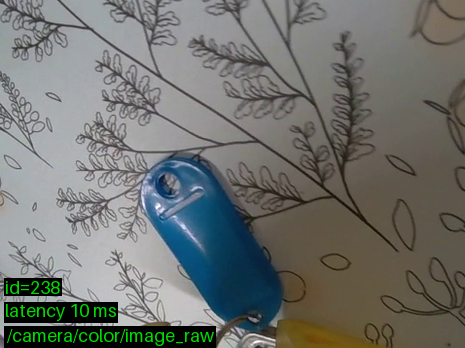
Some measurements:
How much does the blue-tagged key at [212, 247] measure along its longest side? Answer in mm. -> About 49 mm
